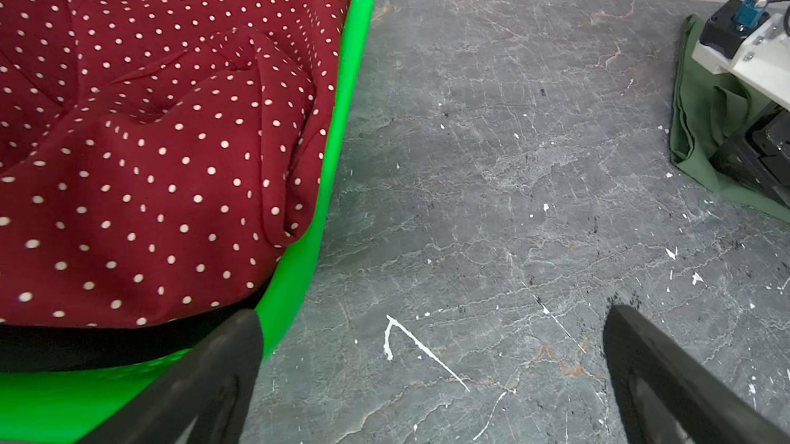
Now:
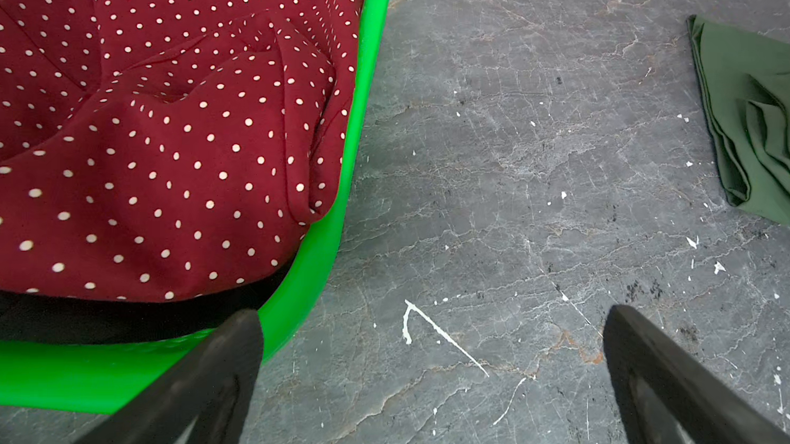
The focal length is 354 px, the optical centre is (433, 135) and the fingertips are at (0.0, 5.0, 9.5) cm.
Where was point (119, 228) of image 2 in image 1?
[91, 253]
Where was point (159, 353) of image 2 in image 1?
[130, 379]
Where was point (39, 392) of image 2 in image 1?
[4, 422]
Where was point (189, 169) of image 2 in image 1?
[163, 193]
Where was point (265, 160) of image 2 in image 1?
[241, 182]
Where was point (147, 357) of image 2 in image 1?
[116, 384]
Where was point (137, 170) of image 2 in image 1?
[111, 193]
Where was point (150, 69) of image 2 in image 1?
[129, 85]
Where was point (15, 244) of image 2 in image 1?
out of view
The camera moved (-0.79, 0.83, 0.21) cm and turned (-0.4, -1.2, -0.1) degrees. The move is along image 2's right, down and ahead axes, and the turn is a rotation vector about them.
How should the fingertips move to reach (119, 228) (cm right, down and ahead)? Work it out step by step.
Match in image 1: (91, 253)
Lens distortion: small
With the camera's turn undone = (91, 253) rotated by (0.4, 1.2, 0.1) degrees = (106, 247)
Parallax in y = 247 - 228 = 19 px
Pixels from centre = 247 - 135 = 112 px
Depth = (focal length × move down - pixels from centre × move ahead) / parallax = (354 × 0.83 - 112 × 0.21) / 19 = (293.82 - 23.52) / 19 = 270.3 / 19 = 14.2 cm
Right of the camera ≈ -12.6 cm
Down from the camera ≈ 3.5 cm
Offset = (right, down, depth) - fingertips = (-12.6, 3.5, 14.2) - (0.0, 5.0, 9.5) = (-12.6, -1.5, 4.7) cm
Is that point where the fingertips would close? no
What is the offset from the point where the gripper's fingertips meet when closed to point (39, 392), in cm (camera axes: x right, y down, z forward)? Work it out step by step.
Match in image 1: (4, 422)
Lens distortion: small
With the camera's turn undone = (4, 422) rotated by (0.4, 1.2, 0.1) degrees = (24, 410)
Parallax in y = 410 - 392 = 18 px
Pixels from centre = 410 - 135 = 275 px
Depth = (focal length × move down - pixels from centre × move ahead) / parallax = (354 × 0.83 - 275 × 0.21) / 18 = (293.82 - 57.75) / 18 = 236.07 / 18 = 13.1 cm
Right of the camera ≈ -14.6 cm
Down from the camera ≈ 9.0 cm
Offset = (right, down, depth) - fingertips = (-14.6, 9.0, 13.1) - (0.0, 5.0, 9.5) = (-14.6, 4.0, 3.6) cm
Is that point where the fingertips would close? no
